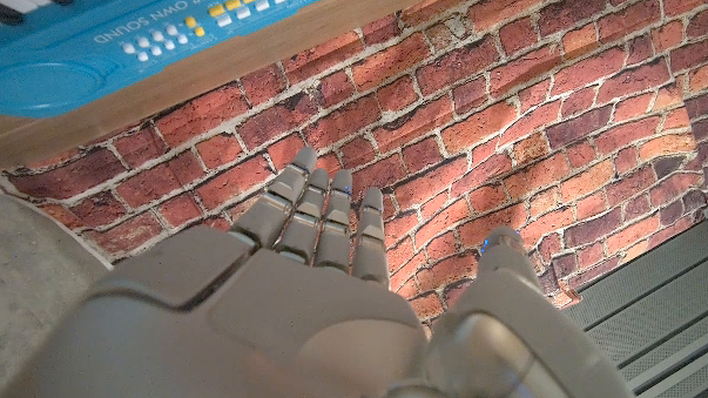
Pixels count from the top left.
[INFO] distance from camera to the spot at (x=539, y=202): 69.7 cm
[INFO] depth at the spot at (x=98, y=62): 19.2 cm
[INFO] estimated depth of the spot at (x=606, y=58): 65.2 cm
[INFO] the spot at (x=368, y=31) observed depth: 59.7 cm
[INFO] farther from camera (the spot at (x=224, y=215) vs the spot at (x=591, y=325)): the spot at (x=591, y=325)
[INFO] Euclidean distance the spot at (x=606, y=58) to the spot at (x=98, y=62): 95.4 cm
